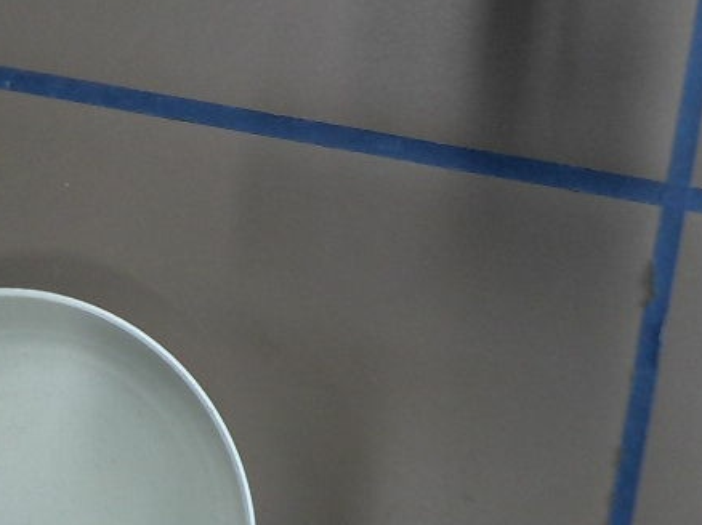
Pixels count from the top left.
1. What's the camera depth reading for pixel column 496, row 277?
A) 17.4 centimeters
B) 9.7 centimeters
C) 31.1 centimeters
C) 31.1 centimeters
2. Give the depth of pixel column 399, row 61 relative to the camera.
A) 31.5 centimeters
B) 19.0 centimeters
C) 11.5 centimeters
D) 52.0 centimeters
A) 31.5 centimeters
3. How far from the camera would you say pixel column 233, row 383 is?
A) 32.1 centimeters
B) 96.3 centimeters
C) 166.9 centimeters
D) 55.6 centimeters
A) 32.1 centimeters
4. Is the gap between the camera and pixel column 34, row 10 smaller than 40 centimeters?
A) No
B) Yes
B) Yes
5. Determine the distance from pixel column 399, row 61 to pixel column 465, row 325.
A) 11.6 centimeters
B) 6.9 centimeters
A) 11.6 centimeters
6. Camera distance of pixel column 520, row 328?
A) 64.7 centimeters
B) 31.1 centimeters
B) 31.1 centimeters
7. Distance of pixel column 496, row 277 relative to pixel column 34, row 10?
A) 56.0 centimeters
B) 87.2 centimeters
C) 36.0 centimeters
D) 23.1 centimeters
D) 23.1 centimeters
